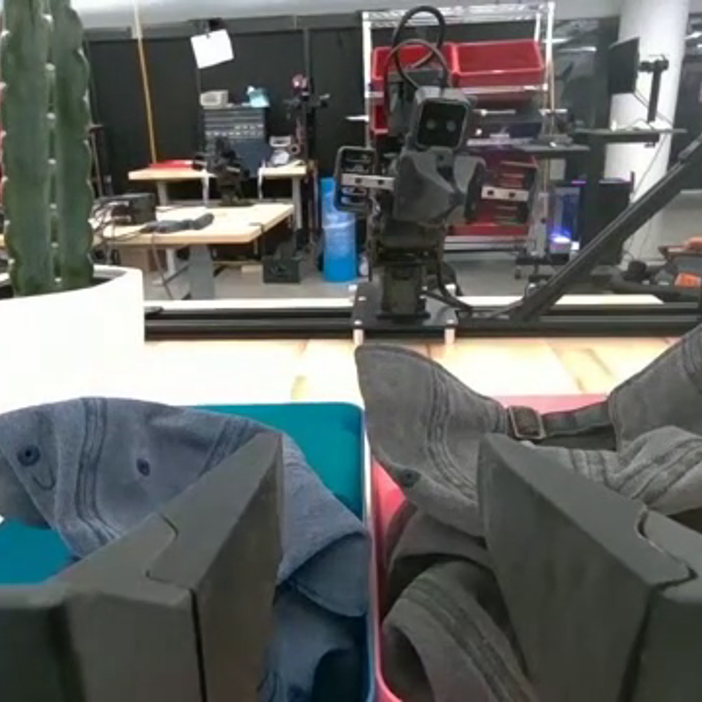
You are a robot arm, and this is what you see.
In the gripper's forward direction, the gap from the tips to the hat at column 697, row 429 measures 127 mm.
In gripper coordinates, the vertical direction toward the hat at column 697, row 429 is down.
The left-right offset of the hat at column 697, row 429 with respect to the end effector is 135 mm right.
